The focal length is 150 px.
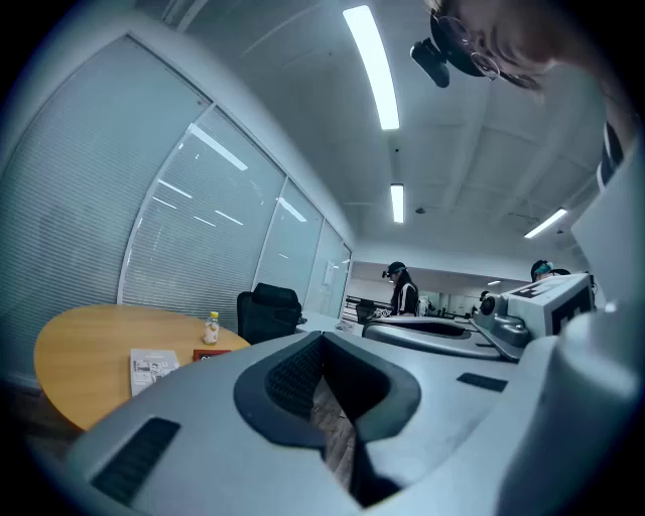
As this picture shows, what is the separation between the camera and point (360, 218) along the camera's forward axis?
396.7 cm

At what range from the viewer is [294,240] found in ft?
6.526

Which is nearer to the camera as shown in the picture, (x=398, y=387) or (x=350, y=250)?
(x=398, y=387)

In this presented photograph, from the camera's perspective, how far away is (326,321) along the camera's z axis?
1.765 m

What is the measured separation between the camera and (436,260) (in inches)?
139.38

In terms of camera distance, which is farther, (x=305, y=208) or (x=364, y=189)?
(x=364, y=189)

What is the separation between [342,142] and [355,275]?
3.792 metres

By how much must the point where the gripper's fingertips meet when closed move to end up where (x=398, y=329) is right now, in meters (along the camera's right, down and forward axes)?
(0.063, 0.011, 0.014)

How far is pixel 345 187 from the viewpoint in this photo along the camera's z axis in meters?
3.117

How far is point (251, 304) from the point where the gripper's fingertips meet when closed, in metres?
1.090

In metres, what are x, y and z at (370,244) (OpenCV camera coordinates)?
(1.374, -0.411, 4.175)

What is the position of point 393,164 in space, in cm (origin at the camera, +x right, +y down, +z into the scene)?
(132.6, -174.1, 240.1)

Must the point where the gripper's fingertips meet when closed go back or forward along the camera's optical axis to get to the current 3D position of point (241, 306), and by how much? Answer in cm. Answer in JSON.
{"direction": "forward", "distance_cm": 90.1}

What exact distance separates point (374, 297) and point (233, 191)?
15.507ft

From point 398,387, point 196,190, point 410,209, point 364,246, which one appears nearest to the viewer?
point 398,387

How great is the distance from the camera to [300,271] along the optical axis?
2.183 meters

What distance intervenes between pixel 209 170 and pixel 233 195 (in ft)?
0.928

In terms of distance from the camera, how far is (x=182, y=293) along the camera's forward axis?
34.23 inches

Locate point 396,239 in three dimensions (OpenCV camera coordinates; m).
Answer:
(2.086, -0.547, 3.980)

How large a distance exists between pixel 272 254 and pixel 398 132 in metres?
2.586

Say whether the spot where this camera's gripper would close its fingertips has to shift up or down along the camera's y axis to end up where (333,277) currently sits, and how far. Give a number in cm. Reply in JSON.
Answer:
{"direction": "down", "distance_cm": 35.1}

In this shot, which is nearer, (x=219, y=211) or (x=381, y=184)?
(x=219, y=211)

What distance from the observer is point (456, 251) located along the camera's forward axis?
338.8cm

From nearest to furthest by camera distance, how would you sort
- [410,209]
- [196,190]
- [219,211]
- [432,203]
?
[196,190]
[219,211]
[432,203]
[410,209]

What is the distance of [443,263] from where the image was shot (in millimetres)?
3457

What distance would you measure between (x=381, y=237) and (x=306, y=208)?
275.3 centimetres

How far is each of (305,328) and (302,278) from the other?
96.5 cm
